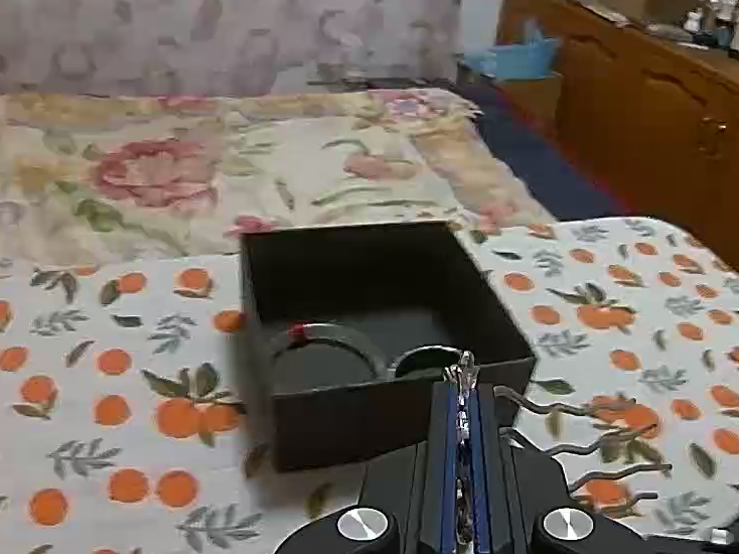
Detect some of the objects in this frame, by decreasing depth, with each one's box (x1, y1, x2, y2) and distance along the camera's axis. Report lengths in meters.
1. blue plastic basket: [462, 37, 560, 81], 2.022 m
2. wooden cabinet: [556, 29, 642, 202], 1.925 m
3. wooden cabinet: [627, 54, 732, 243], 1.659 m
4. black open box: [240, 222, 535, 470], 0.390 m
5. silver metal ring: [388, 343, 463, 379], 0.353 m
6. silver metal ring: [270, 322, 388, 379], 0.344 m

